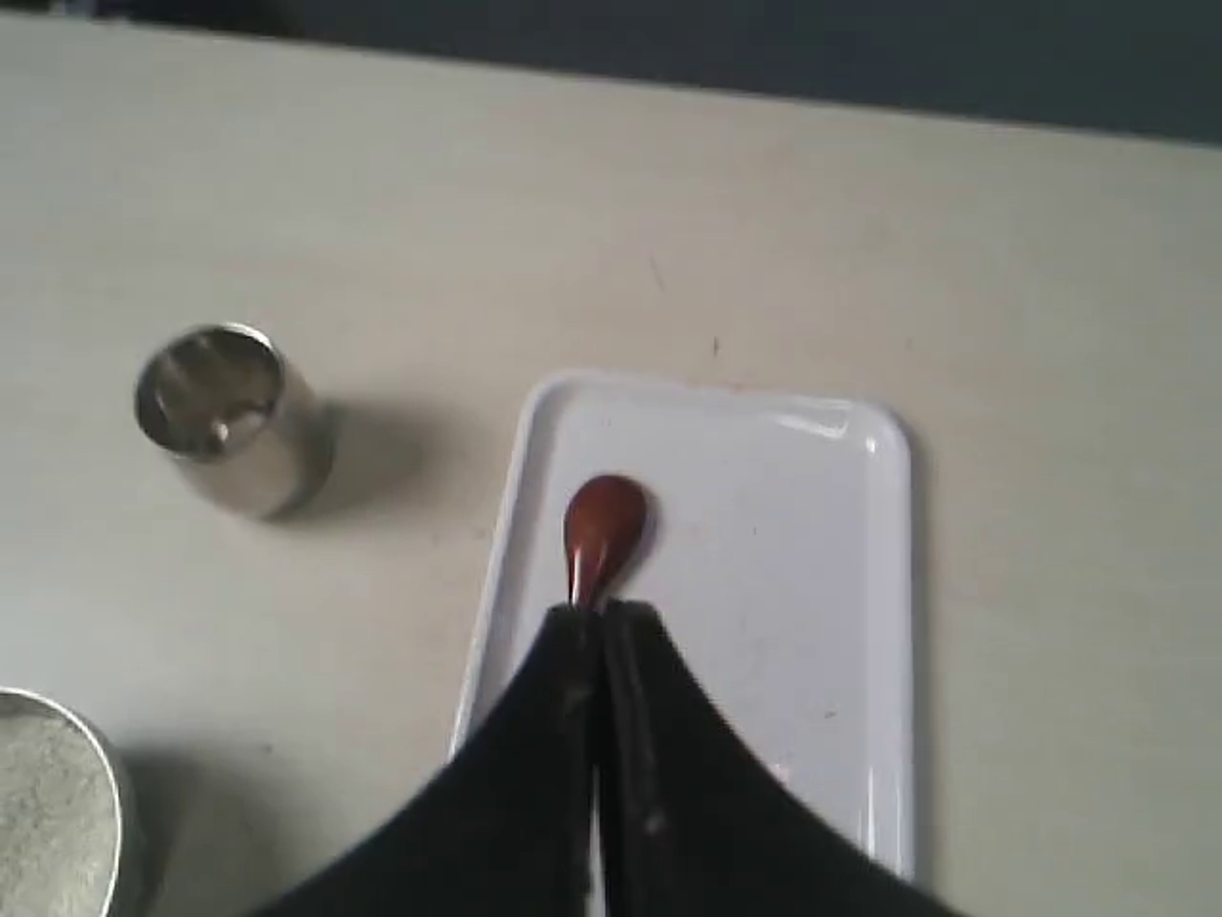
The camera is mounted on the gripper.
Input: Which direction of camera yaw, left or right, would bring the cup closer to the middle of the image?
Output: Left
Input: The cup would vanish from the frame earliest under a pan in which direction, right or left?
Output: Right
